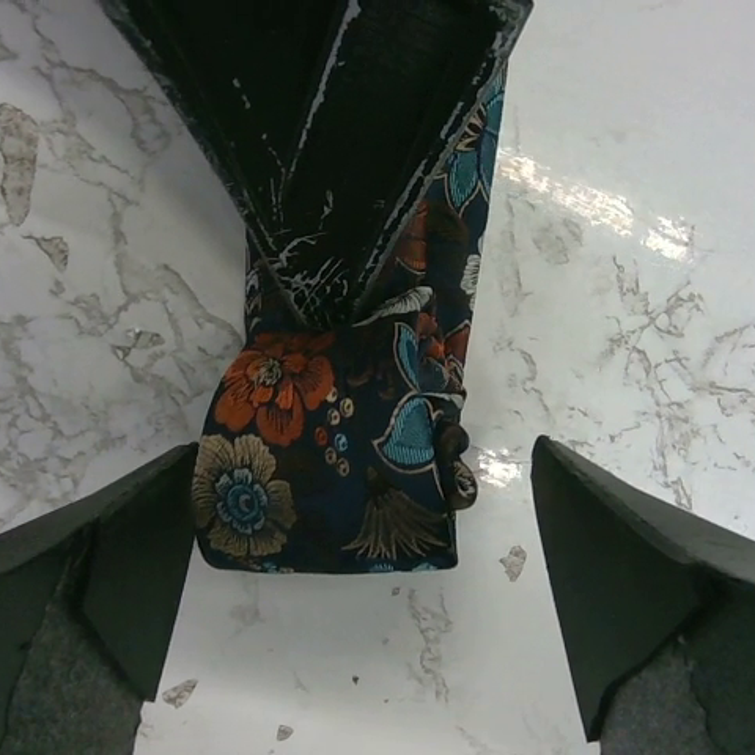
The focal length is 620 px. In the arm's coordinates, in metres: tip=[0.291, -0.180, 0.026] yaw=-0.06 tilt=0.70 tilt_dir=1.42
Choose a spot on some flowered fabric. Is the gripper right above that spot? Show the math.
Flowered fabric: pixel (334, 472)
Where the gripper would land: (365, 456)
Offset right in the image ≈ -0.009 m
Offset up in the image ≈ 0.009 m (measured parallel to the ground, though from here the point appears below the landing spot)
Image right, in the arm's axes = (cos(yaw), sin(yaw)) = (cos(-0.06), sin(-0.06)) = (0.998, -0.060)
Image up, in the arm's axes = (-sin(yaw), cos(yaw)) = (0.060, 0.998)
Move = offset right × image right + offset up × image up = -0.009 × (0.998, -0.060) + 0.009 × (0.060, 0.998) = (-0.008, 0.010) m
New position = tip + move = (0.291, -0.180) + (-0.008, 0.010) = (0.283, -0.170) m
Distance to move = √((-0.008)² + 0.010²) = 0.013 m
Lined up (within 0.02 m)? 0.013 < 0.02, so yes
